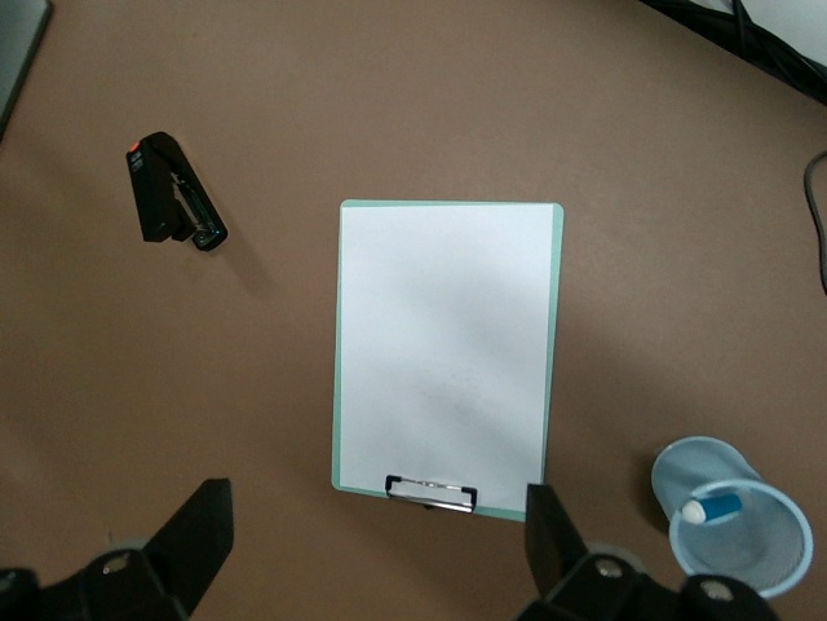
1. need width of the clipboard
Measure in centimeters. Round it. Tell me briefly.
Probably around 22 cm.
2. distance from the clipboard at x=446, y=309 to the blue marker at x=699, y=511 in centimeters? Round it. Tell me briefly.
They're about 27 cm apart.
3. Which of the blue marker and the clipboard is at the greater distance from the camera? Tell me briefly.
The clipboard.
